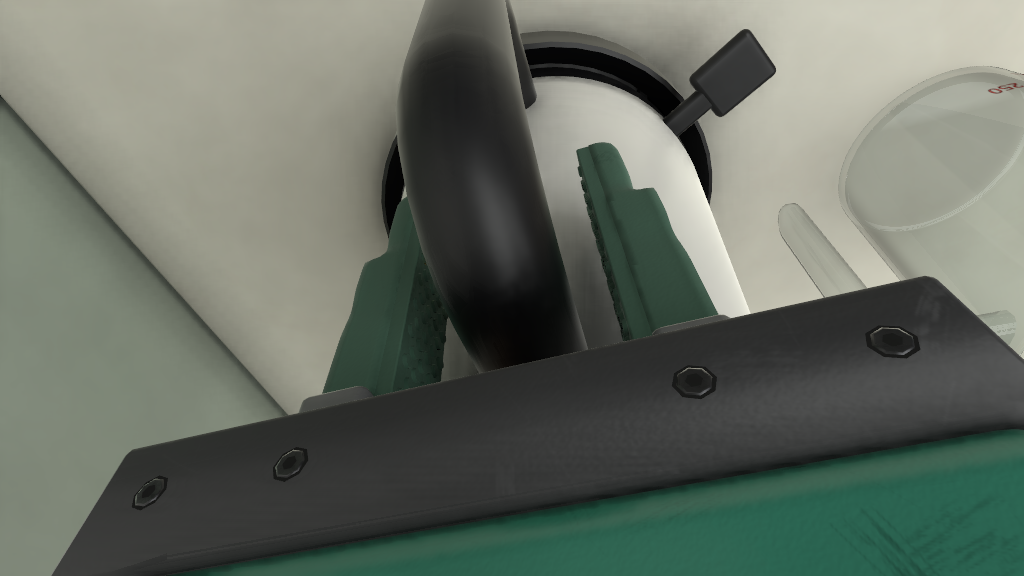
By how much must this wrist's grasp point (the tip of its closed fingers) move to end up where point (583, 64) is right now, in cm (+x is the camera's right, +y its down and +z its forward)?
(3.4, -8.0, 9.7)

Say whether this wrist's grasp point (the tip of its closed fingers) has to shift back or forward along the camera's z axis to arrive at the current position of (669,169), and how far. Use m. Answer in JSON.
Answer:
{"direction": "forward", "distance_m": 0.050}

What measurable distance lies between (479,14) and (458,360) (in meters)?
0.081

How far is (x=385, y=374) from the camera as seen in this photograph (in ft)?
0.309

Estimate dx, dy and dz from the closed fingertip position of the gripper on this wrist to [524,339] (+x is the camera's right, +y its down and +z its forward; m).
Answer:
(0.002, 0.034, -0.058)

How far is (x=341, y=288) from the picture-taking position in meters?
0.348

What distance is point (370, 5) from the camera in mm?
244

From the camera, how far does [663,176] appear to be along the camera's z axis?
19.2 cm

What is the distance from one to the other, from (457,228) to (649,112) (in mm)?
180

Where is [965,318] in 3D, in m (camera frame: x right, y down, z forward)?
(0.048, 0.003, 0.055)

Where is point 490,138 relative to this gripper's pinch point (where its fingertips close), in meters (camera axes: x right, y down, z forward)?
(-0.003, 0.001, -0.067)

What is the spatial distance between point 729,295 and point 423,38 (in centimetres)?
11.5

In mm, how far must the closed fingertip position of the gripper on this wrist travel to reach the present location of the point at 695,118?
134

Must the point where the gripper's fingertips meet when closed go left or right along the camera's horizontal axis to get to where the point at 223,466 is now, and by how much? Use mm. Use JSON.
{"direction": "left", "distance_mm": 38}

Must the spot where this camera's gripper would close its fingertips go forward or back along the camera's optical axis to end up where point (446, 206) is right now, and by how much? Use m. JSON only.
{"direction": "back", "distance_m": 0.067}

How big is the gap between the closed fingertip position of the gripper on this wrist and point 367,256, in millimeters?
204

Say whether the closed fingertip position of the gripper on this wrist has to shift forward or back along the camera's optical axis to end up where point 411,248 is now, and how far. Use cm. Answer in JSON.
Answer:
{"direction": "back", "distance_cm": 2.5}

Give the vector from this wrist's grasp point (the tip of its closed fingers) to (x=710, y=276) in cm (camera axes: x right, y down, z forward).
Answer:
(6.0, 2.2, 0.9)

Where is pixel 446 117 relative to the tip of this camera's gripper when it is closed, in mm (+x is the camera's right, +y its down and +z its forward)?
(-10, -2, -66)

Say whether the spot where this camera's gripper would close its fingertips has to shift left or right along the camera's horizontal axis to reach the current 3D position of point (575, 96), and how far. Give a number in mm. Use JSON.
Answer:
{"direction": "right", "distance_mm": 27}
